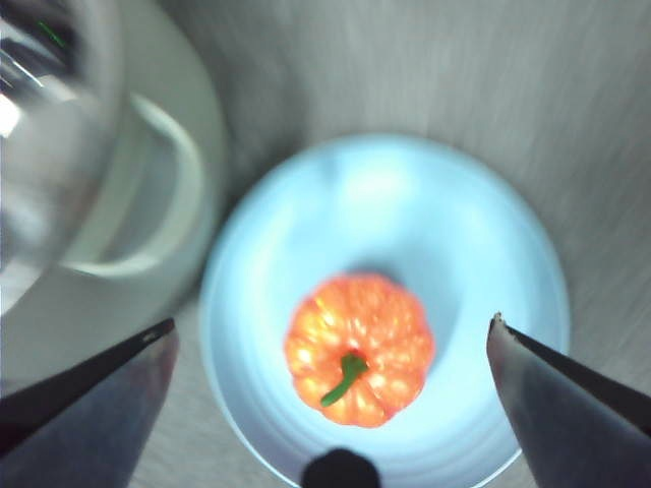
Where's the plate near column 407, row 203 relative to the claw, left or right?
Options: right | left
right
Identify whether the pumpkin is left or right of the gripper in the image.
Options: right | left
right
Looking at this photo, what's the depth of the pumpkin?
Options: 22.3 cm | 31.9 cm | 45.7 cm
22.3 cm
How far does the arm still need to advance before the fingertips are even with the plate?
Options: 25.2 cm | 15.7 cm
15.7 cm
